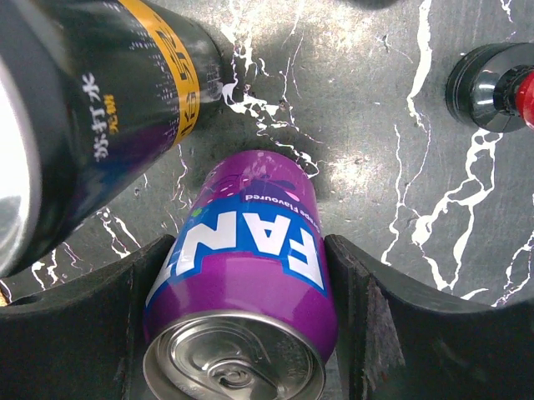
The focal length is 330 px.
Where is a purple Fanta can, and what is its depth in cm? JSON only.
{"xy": [242, 321], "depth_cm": 8.5}
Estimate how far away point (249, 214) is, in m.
0.12
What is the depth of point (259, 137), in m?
0.18
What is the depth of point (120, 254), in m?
0.22
